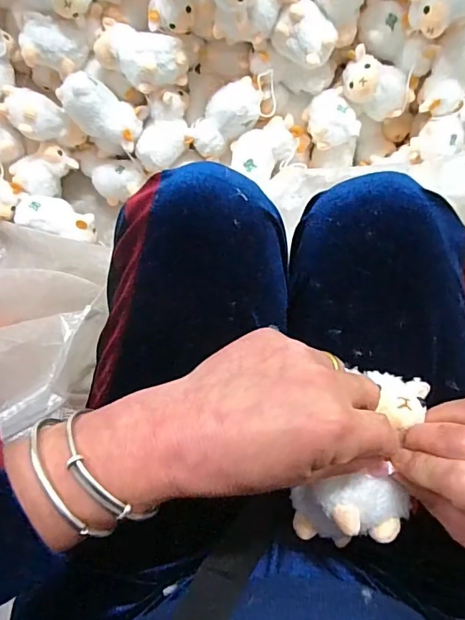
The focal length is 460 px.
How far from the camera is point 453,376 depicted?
0.313m

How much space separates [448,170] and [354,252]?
29.4 cm

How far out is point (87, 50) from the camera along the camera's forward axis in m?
0.657

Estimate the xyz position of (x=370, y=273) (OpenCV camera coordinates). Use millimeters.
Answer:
(93, -25, 313)

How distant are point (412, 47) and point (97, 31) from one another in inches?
17.10

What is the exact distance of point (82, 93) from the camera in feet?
2.106

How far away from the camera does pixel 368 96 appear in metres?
0.629

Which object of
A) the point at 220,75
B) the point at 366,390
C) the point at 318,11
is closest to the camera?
the point at 366,390

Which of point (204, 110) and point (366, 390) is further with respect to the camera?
point (204, 110)

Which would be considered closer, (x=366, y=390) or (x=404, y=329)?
(x=366, y=390)

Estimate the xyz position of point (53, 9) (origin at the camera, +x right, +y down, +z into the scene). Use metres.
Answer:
(-0.235, -0.394, 0.608)

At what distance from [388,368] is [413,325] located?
3.3 centimetres

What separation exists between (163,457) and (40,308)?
0.462 metres

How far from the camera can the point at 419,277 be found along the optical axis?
0.308 meters

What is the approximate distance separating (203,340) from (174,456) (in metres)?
0.105

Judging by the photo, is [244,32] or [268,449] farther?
[244,32]

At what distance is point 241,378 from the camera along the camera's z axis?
0.760 ft

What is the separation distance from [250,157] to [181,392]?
1.694ft

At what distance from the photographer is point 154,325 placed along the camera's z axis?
30.9 cm

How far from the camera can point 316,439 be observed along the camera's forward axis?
0.687 ft

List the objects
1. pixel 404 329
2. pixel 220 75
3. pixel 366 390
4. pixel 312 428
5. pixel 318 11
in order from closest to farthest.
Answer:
pixel 312 428 → pixel 366 390 → pixel 404 329 → pixel 318 11 → pixel 220 75

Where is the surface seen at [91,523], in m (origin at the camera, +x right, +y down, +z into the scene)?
(-0.065, 0.099, 0.214)

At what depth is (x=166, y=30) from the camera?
63.7 cm
